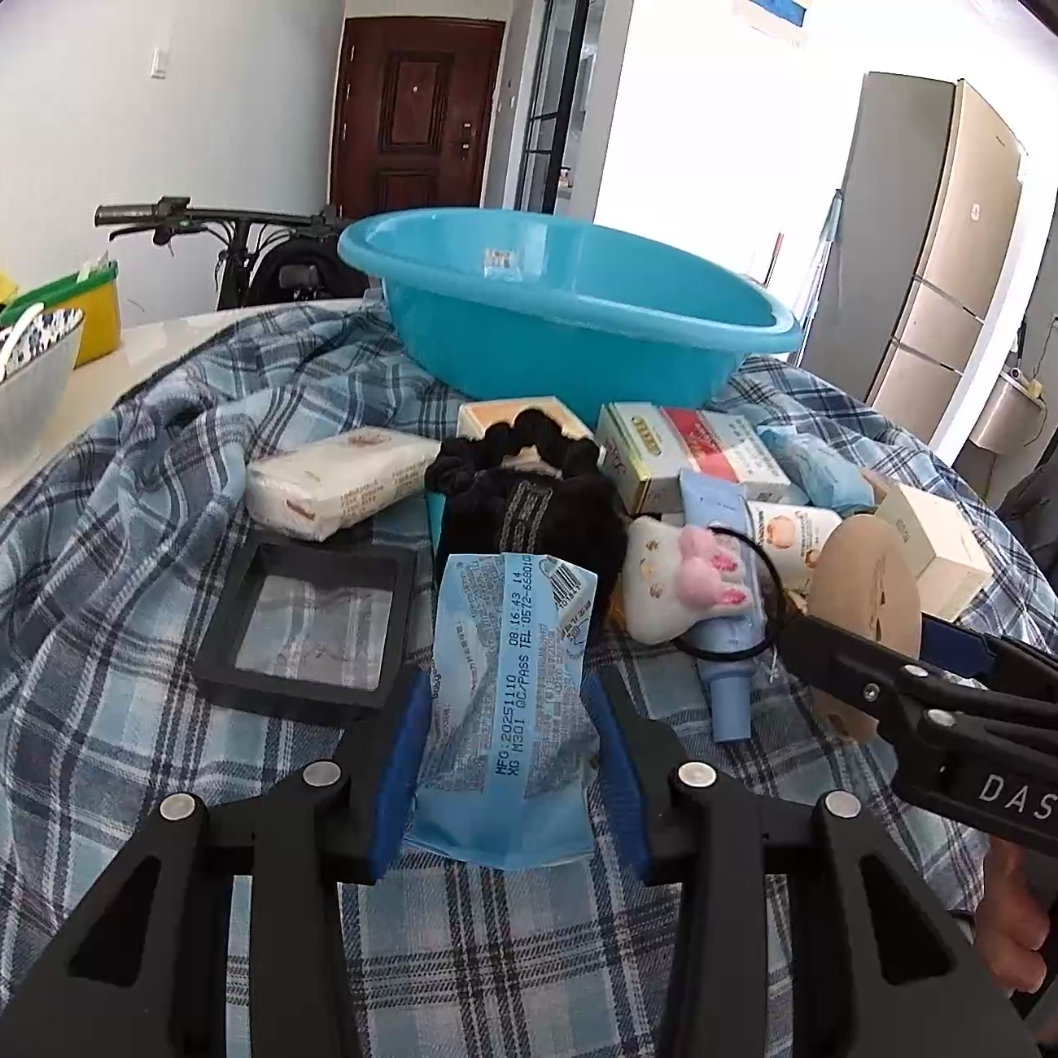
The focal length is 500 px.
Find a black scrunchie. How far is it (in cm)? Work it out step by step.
Location: (498, 509)
Endpoints: (425, 474), (626, 542)
Apparent size = √((626 − 425)² + (542 − 474)²) = 212 px
True size ≈ 7.3 cm
Distance from the camera = focal length × true size / apparent size = 500 × 7.3 / 212 = 17.2 cm
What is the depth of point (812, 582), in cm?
13.6
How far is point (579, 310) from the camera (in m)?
0.202
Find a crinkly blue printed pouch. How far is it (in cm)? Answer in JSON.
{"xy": [511, 736], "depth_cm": 9.3}
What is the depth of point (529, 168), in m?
2.286
